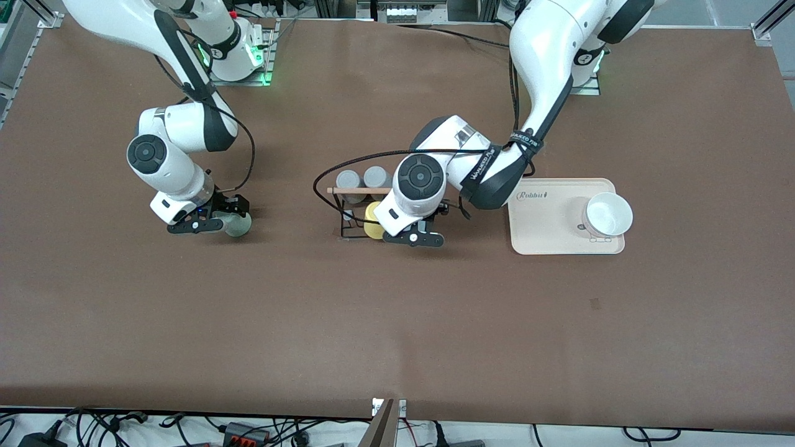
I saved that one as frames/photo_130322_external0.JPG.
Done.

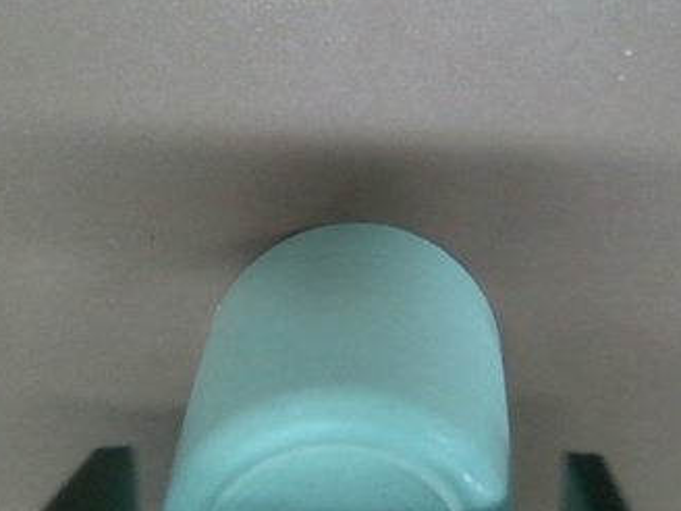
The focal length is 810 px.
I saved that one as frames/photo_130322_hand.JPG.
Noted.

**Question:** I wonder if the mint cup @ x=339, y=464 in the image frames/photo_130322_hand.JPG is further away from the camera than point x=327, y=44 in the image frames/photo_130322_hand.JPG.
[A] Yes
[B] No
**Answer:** [B] No

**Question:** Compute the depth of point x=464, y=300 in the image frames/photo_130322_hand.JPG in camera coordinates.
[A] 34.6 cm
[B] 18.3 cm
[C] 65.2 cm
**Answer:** [B] 18.3 cm

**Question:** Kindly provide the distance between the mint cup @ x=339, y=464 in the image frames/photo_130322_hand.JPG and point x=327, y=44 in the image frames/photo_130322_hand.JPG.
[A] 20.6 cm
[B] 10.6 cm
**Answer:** [B] 10.6 cm

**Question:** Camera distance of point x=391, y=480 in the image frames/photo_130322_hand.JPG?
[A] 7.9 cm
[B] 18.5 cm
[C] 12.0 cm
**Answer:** [C] 12.0 cm

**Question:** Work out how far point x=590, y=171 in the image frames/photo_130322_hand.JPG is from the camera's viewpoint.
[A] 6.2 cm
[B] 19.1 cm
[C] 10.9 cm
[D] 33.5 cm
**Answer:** [B] 19.1 cm

